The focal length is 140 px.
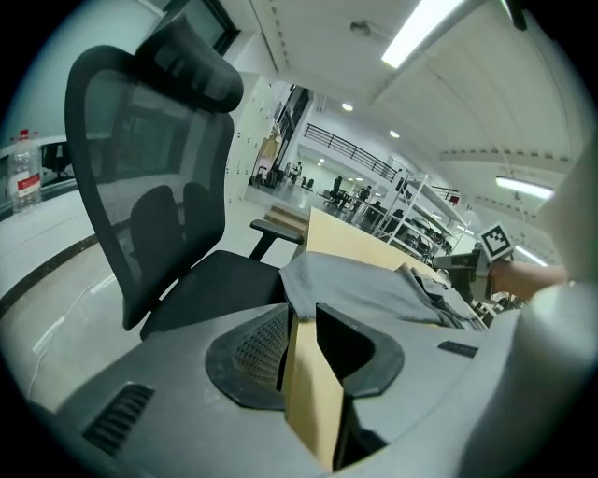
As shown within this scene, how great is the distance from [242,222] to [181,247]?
1659 millimetres

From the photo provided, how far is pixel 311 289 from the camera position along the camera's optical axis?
186 millimetres

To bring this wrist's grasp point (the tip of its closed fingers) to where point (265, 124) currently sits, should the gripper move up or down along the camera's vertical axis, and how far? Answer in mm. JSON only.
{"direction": "up", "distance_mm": 1769}

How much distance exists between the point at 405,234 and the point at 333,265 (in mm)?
3295

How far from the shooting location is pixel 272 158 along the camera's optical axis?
10.383 feet

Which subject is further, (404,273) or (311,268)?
(404,273)

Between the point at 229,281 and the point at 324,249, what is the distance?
0.364 meters

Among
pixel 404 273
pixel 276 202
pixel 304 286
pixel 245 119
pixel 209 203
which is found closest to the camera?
pixel 304 286

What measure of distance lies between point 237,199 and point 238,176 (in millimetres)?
419

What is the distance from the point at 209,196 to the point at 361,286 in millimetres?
502

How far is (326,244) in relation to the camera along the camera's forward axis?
1.160 feet

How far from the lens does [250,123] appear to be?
4.618 feet

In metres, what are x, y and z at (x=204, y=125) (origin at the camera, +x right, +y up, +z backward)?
(-0.275, 0.320, -0.287)

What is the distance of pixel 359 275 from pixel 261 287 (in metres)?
0.375

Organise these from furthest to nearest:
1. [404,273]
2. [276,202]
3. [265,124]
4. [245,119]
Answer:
[276,202]
[265,124]
[245,119]
[404,273]

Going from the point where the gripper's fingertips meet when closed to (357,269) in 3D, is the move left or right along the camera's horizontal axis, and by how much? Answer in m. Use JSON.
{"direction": "right", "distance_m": 0.101}

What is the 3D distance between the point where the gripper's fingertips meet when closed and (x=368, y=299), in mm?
138

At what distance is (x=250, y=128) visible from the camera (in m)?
1.469

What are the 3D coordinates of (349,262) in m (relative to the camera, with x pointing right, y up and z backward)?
(0.097, -0.049, -0.272)

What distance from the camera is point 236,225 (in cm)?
177.9

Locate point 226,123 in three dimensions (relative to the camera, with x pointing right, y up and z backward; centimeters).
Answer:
(-25.9, 39.8, -37.4)

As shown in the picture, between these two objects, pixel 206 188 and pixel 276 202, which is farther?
pixel 276 202

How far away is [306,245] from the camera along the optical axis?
0.993ft

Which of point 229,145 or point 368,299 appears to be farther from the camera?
point 229,145

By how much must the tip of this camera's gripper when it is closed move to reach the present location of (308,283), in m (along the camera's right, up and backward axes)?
(0.002, -0.011, -0.085)

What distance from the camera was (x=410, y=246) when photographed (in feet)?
8.190

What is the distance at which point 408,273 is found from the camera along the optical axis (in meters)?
0.346
